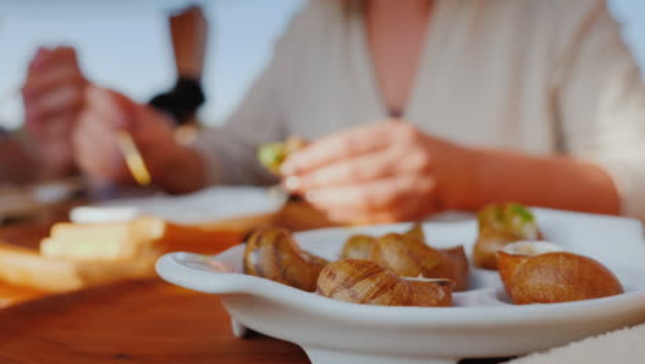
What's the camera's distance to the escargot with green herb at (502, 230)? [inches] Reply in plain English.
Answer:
The escargot with green herb at (502, 230) sits 13.7 inches from the camera.
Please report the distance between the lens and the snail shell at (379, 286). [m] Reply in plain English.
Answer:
From the lens, the snail shell at (379, 286) is about 0.283 meters away.
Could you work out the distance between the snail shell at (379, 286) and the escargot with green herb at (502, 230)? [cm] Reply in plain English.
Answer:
The straight-line distance between the snail shell at (379, 286) and the escargot with green herb at (502, 230) is 8.8 centimeters.
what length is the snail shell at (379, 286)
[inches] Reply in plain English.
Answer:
Measured end to end, the snail shell at (379, 286) is approximately 1.9 inches.
